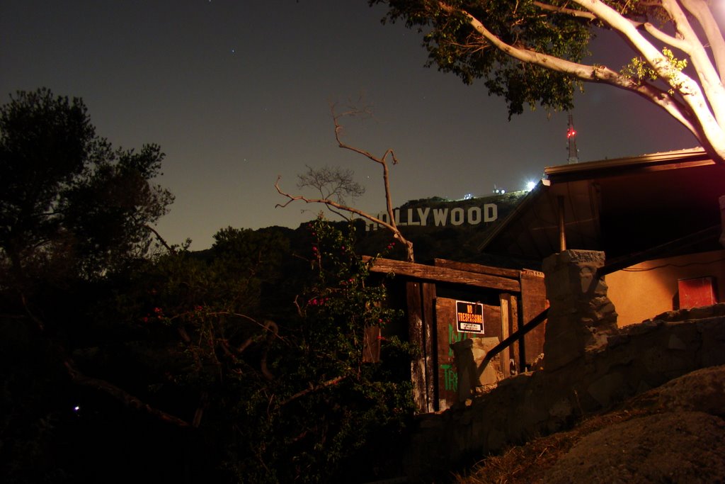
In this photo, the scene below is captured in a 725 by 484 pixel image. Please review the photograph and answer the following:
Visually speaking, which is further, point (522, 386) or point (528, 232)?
point (528, 232)

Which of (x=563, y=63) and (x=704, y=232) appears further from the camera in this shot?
(x=563, y=63)

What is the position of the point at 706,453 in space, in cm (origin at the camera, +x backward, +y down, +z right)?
(-395, 134, 218)

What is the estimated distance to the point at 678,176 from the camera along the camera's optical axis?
1030 centimetres

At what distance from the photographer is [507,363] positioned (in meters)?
10.6

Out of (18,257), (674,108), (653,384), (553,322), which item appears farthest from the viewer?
(18,257)

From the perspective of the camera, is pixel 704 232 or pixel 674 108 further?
pixel 674 108

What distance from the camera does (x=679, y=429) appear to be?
167 inches

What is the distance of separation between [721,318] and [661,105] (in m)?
7.16

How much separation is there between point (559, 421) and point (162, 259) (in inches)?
451

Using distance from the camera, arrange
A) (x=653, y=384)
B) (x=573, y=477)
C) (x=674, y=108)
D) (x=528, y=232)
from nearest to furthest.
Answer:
(x=573, y=477), (x=653, y=384), (x=674, y=108), (x=528, y=232)

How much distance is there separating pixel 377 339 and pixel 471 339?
1926 mm

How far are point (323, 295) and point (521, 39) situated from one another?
24.1 feet

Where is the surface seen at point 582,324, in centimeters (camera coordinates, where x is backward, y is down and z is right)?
(-596, 78, 210)

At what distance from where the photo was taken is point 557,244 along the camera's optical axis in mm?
13891

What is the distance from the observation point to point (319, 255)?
32.4 feet

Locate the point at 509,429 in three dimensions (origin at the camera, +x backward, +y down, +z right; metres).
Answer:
(-6.69, 2.00, 1.57)

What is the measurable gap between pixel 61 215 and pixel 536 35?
1530 centimetres

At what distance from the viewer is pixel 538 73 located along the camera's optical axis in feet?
46.0

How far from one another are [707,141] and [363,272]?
5.81 meters

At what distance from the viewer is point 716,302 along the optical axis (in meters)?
10.9

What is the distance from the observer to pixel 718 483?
3740 mm

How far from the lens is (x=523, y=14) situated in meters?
12.6
